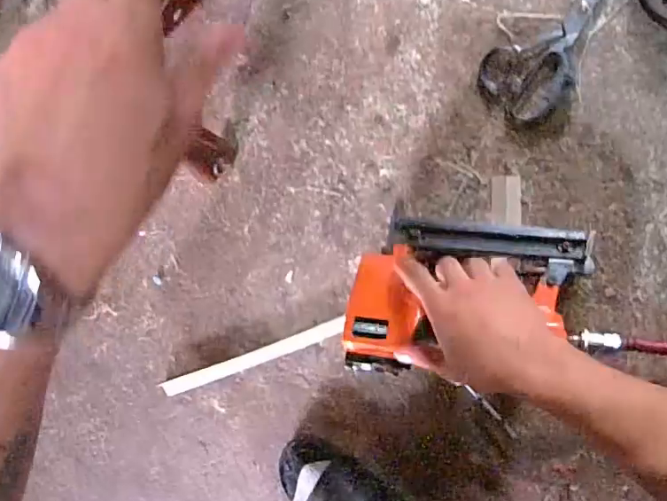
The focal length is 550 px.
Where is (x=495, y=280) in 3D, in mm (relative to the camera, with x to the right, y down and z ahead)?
(128, 26, 418)

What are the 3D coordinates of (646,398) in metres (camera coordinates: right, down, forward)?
(0.203, 0.105, 0.308)

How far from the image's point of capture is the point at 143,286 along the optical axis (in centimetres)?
67.3

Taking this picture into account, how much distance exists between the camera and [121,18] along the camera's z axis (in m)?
0.15

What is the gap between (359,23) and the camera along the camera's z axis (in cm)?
54.6

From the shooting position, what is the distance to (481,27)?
1.646 feet

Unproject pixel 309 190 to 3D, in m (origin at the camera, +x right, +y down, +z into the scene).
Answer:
(-0.026, -0.064, 0.583)

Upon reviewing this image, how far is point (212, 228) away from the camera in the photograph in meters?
0.63

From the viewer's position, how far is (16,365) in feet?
0.58

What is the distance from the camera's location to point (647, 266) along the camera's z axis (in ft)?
1.55

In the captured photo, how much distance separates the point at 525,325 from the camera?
0.36 m

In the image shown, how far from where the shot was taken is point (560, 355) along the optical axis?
13.72 inches
